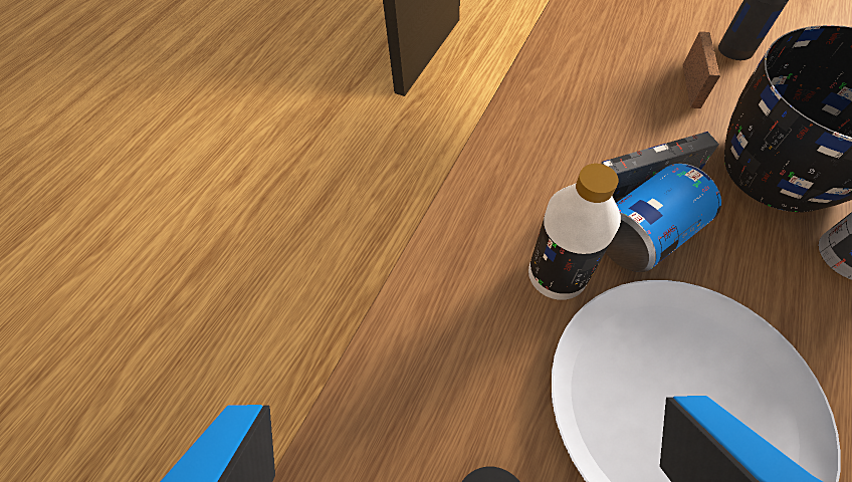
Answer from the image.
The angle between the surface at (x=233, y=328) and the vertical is 90°.
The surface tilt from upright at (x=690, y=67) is 0°.
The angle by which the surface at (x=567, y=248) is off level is 90°.
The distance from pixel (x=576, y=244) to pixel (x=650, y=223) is 4 inches.
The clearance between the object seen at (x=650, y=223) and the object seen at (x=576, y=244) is 1 inch.
